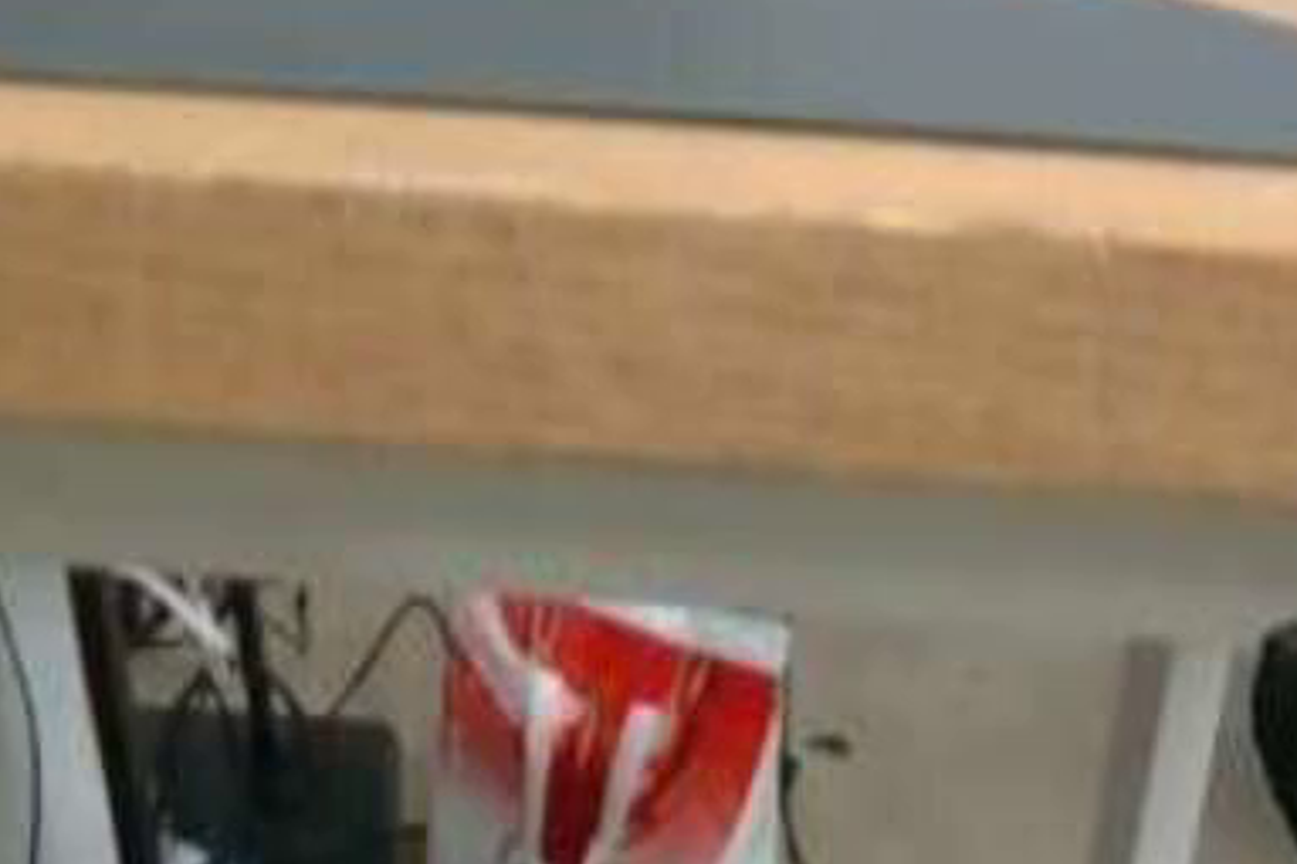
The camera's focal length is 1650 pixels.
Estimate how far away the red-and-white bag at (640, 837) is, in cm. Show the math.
Real size ≈ 30.1 cm
Edge pixels: (430, 815), (777, 852)
Apparent size = √((777 − 430)² + (852 − 815)²) = 349 px
Distance = focal length × real size / apparent size = 1650 × 30.1 / 349 = 142.3 cm
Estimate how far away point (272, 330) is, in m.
0.155
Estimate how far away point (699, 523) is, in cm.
17.5
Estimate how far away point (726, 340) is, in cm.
15.6
